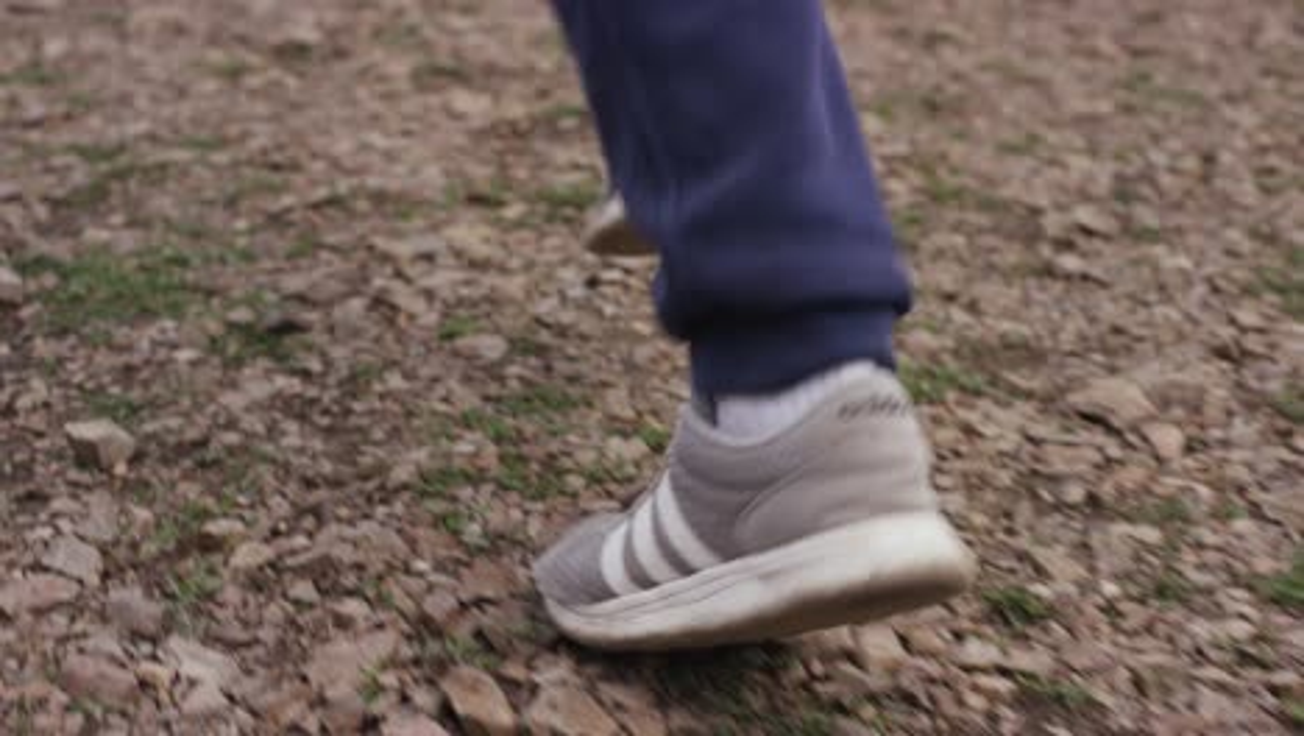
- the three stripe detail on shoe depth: 1.60 meters
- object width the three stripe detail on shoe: 0.07 meters
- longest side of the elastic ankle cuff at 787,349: 0.12 meters
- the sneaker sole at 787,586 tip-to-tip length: 0.25 meters
